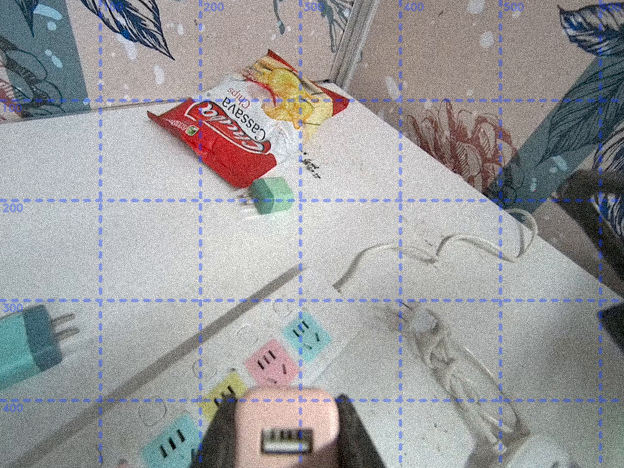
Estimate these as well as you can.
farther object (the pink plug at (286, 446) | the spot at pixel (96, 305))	The spot at pixel (96, 305)
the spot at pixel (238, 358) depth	250 mm
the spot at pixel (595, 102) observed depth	519 mm
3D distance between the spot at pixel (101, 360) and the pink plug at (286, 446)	239 mm
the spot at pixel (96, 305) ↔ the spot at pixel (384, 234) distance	351 mm
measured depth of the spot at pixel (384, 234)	457 mm
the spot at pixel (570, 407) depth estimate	368 mm
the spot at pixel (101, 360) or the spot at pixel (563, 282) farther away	The spot at pixel (563, 282)
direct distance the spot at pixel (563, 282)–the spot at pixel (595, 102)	258 mm
